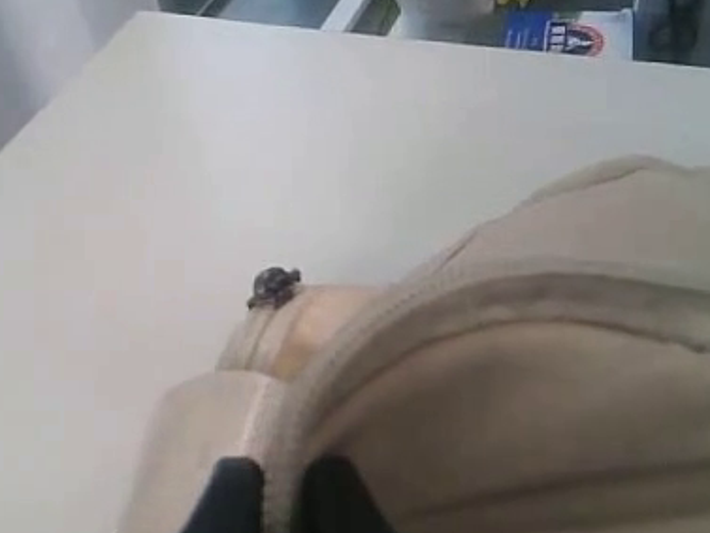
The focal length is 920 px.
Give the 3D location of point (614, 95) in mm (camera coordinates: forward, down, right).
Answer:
(581, -103, 156)

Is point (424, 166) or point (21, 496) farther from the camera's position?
point (424, 166)

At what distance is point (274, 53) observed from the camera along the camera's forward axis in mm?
680

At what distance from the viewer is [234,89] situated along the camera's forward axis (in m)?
0.65

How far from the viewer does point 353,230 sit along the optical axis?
0.52 metres

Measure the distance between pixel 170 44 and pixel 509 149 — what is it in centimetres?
30.0

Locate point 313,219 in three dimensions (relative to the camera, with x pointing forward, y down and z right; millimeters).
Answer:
(528, -27, -24)

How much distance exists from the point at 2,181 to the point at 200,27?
0.709 ft

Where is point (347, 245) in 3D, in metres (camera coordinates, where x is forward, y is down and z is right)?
(0.508, -0.011, -0.004)

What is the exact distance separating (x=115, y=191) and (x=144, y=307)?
116mm

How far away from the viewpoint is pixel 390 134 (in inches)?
22.91

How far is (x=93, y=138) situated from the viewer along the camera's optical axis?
0.62 meters

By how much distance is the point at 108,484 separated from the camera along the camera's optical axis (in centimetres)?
40.3

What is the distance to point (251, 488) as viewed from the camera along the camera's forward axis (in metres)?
0.10

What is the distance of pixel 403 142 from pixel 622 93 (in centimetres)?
13.4

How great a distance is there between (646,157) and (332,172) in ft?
0.58

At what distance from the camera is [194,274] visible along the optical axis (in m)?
0.51

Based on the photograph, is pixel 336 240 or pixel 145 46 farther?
pixel 145 46

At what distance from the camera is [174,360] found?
17.98 inches

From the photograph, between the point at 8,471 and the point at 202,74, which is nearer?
the point at 8,471

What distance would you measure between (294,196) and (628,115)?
20.1 cm
